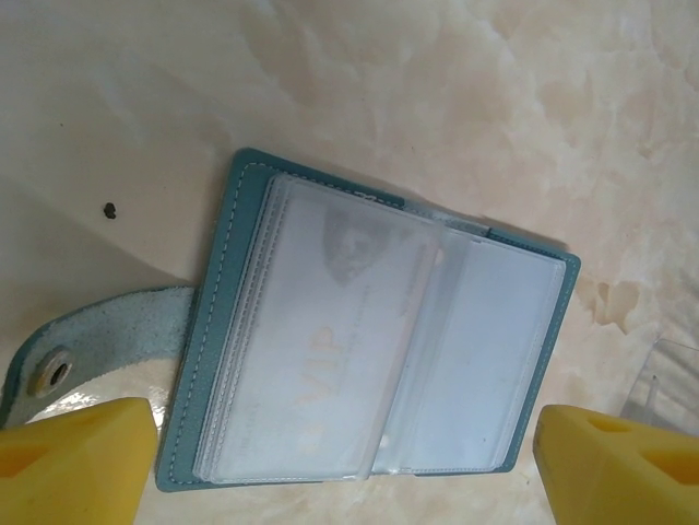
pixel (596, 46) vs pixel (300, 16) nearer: pixel (300, 16)
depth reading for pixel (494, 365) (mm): 176
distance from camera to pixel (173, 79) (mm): 109
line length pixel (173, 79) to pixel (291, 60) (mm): 33
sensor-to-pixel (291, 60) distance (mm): 121
